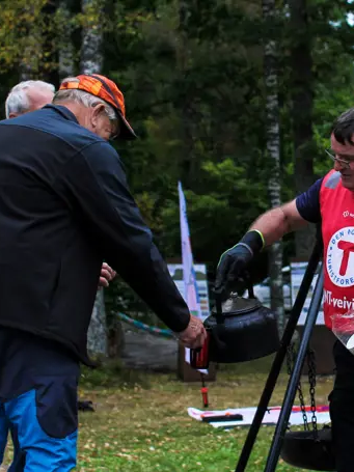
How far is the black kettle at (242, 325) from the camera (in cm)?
481.2
